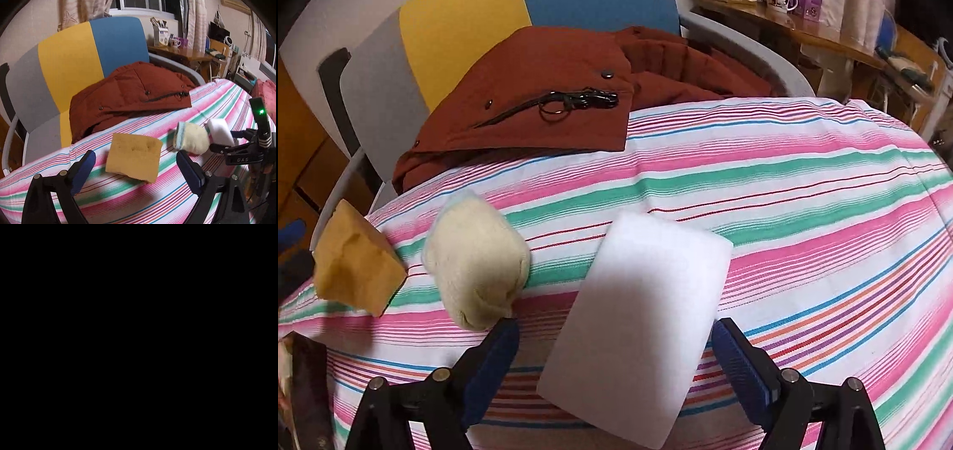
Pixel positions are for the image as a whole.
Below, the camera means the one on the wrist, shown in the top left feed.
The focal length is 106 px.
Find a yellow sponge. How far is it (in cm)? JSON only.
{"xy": [133, 158], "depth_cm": 12.3}
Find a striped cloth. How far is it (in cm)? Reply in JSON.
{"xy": [120, 198], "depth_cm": 14.3}
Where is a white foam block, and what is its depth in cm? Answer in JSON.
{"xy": [220, 132], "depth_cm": 19.5}
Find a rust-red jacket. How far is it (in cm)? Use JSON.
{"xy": [131, 96], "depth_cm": 26.4}
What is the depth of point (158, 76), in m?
0.279
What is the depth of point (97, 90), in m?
0.306
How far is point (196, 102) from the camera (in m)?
0.294
